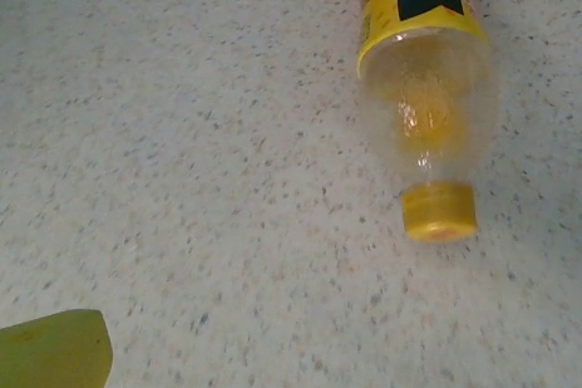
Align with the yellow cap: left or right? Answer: right
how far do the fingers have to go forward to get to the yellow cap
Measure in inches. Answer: 4
